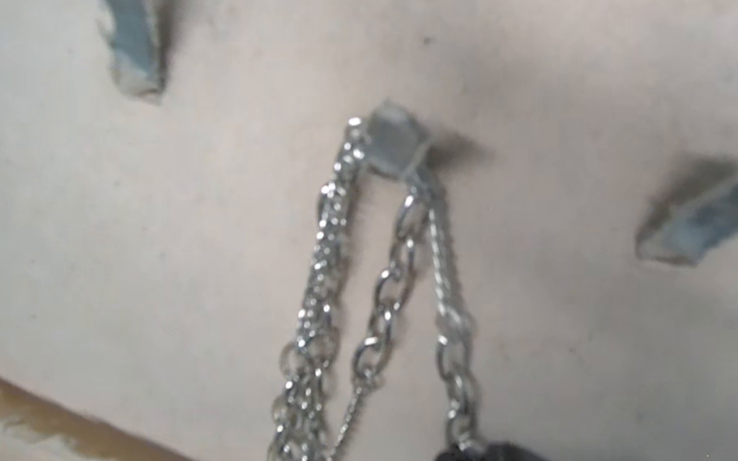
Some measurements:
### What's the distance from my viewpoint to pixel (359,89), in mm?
73 mm

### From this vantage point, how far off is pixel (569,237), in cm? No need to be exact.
7 cm

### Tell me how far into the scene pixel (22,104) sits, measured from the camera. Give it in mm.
99 mm

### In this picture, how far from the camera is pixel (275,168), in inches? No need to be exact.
3 in

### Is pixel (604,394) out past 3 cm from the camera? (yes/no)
yes

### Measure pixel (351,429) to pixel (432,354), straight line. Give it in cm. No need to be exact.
2 cm

